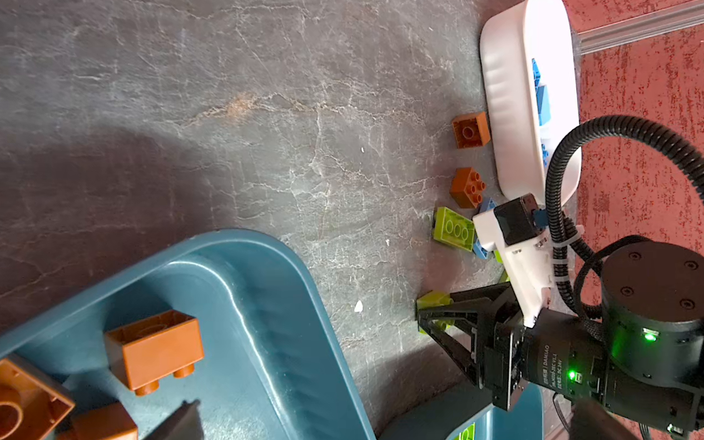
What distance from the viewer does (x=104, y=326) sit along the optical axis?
19.4 centimetres

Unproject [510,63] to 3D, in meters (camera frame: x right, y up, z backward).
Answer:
(0.183, 0.167, -0.408)

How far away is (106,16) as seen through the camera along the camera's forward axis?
19.4 cm

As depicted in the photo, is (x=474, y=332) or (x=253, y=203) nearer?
(x=253, y=203)

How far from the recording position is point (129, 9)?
7.87 inches

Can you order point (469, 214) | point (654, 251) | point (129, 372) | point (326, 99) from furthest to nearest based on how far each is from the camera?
point (469, 214) → point (326, 99) → point (654, 251) → point (129, 372)

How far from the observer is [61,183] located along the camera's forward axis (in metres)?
0.18

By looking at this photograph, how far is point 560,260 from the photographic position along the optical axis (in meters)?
0.26

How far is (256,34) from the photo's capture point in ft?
0.81

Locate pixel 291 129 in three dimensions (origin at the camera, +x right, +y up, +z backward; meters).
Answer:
(-0.041, 0.060, -0.266)

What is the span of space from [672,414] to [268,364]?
0.26 m

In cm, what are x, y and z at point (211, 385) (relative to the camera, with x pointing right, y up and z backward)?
(-7.9, -8.9, -22.9)

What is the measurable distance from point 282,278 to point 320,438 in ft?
0.42

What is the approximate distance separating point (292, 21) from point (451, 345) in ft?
0.91

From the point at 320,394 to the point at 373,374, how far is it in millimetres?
101

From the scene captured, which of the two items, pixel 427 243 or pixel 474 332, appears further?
pixel 427 243

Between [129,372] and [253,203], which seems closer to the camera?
[129,372]

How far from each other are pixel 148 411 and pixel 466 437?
32.1 centimetres

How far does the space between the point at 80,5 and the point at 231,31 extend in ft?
0.24

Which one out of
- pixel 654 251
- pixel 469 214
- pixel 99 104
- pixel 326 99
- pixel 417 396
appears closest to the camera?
pixel 99 104

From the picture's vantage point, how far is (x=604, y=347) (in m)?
0.23

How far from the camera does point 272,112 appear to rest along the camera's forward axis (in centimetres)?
25.6

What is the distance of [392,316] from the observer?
0.34 m
